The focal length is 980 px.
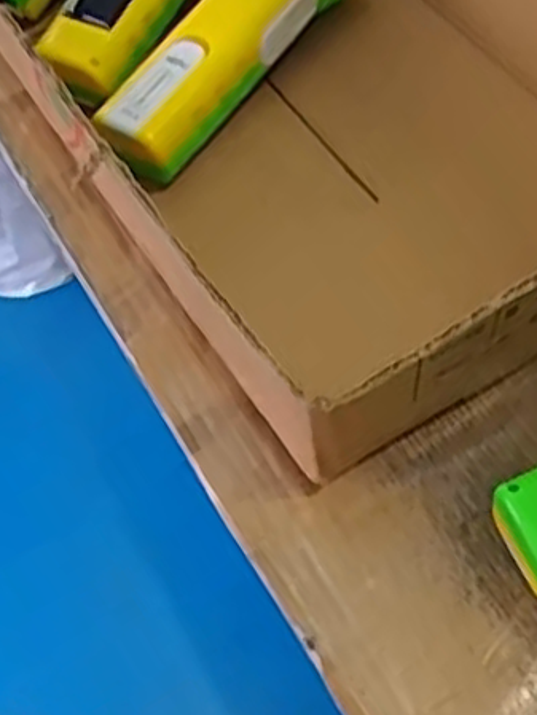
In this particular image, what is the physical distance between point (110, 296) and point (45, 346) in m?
1.03

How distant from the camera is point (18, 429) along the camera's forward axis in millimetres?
1601

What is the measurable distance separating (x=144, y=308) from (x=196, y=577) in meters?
1.25

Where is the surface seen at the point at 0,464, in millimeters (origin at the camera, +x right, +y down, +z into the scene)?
(-449, 182, 1668)

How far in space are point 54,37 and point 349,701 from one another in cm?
35.7

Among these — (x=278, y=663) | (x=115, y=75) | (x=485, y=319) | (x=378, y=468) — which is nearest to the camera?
(x=485, y=319)

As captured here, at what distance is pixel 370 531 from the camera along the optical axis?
0.38 m

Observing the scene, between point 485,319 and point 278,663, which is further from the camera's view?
point 278,663

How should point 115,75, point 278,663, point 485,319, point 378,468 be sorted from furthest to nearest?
point 278,663 → point 115,75 → point 378,468 → point 485,319

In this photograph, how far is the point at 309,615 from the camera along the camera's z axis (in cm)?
35.7

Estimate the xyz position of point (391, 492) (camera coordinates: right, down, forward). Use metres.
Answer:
(0.049, 0.054, 0.382)

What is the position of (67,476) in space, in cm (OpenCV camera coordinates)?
(-33.2, 20.1, 163.9)

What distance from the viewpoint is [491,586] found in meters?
0.36

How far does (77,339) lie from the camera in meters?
1.42

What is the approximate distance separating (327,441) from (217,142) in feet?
0.64

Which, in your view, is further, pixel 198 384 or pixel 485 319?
pixel 198 384

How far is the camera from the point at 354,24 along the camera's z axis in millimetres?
507

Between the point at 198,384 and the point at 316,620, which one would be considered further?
the point at 198,384

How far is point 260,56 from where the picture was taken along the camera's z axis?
47.8cm

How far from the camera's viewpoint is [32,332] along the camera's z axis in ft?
4.66

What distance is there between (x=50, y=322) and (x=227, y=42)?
3.188 ft

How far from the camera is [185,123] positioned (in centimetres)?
45.9
